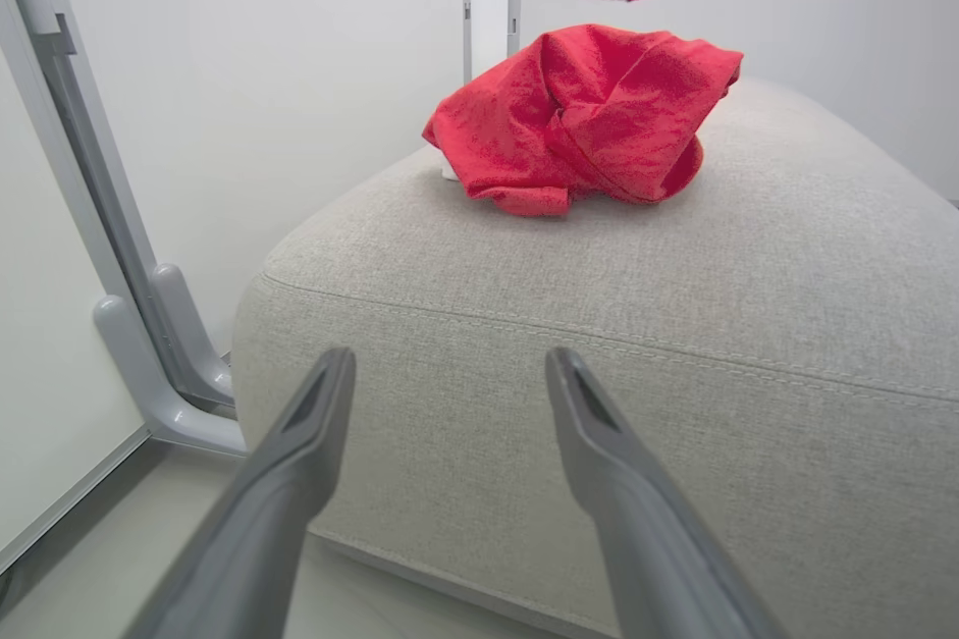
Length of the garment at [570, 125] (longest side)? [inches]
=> Somewhere around 8.0 inches.
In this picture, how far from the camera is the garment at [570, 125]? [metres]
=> 0.318 metres or so.
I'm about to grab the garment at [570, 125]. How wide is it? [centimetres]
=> roughly 11.5 centimetres
